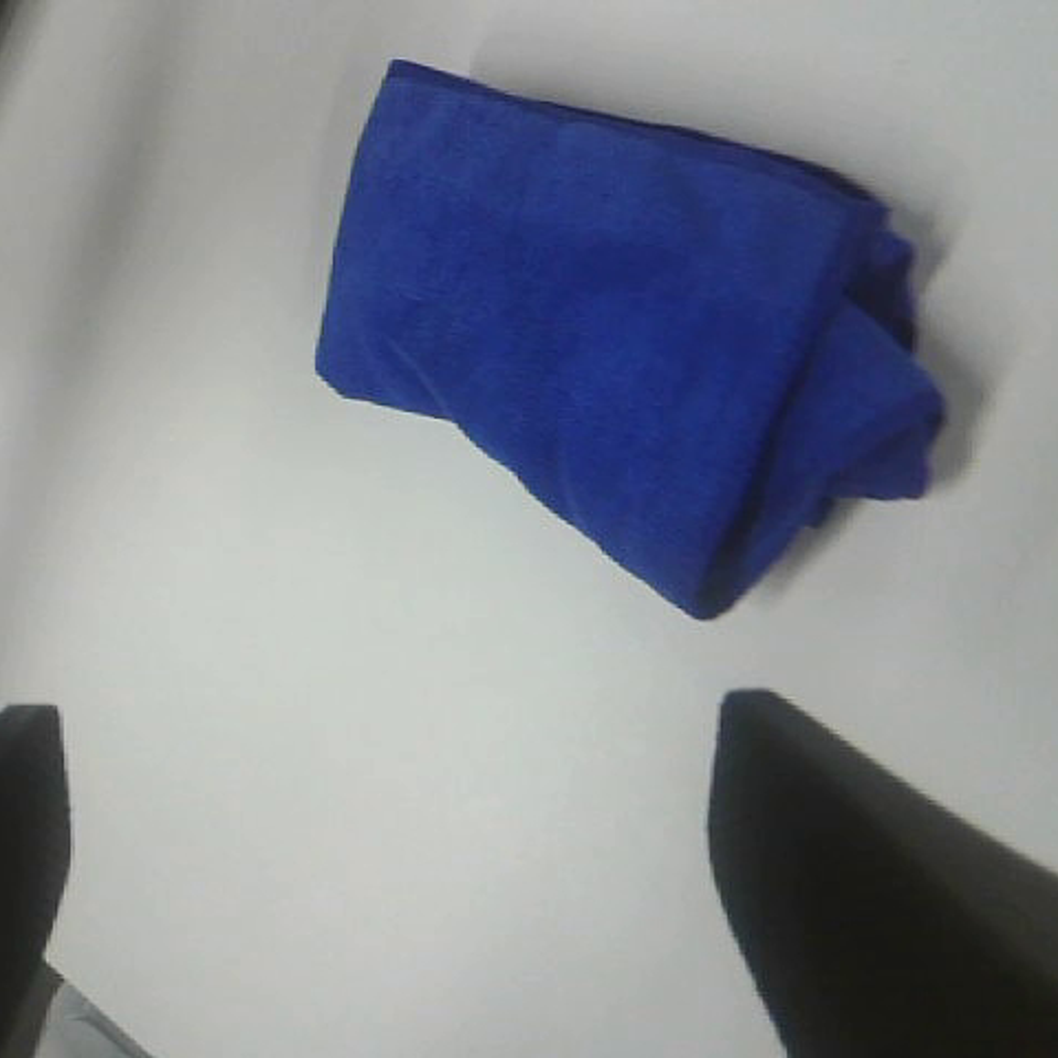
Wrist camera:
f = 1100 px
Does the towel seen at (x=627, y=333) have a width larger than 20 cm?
no
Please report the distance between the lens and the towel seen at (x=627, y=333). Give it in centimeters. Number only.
29.1
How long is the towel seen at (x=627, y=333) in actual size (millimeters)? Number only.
173
